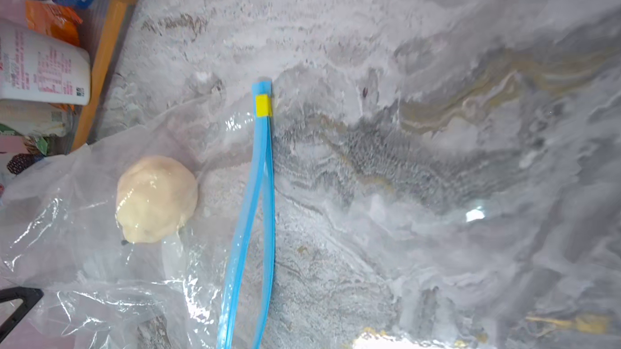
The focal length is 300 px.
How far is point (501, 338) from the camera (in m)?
0.145
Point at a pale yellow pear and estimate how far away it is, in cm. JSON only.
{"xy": [156, 198], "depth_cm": 27.1}
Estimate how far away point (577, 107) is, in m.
0.117
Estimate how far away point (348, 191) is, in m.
0.189
